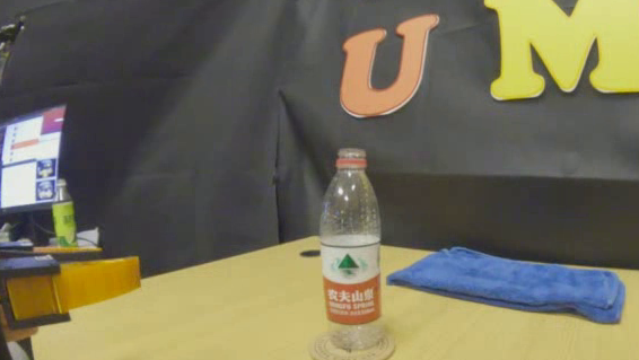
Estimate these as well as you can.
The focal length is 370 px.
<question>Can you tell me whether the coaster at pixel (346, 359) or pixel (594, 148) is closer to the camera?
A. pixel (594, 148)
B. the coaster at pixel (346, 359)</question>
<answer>B. the coaster at pixel (346, 359)</answer>
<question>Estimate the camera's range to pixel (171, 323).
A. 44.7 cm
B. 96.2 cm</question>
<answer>A. 44.7 cm</answer>
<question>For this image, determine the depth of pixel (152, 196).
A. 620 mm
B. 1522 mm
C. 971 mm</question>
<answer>C. 971 mm</answer>
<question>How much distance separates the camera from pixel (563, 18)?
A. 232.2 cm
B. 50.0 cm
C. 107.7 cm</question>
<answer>B. 50.0 cm</answer>
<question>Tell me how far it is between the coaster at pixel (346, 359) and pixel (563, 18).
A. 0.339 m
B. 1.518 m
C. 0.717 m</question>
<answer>C. 0.717 m</answer>
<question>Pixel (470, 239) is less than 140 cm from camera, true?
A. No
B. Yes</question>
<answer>B. Yes</answer>
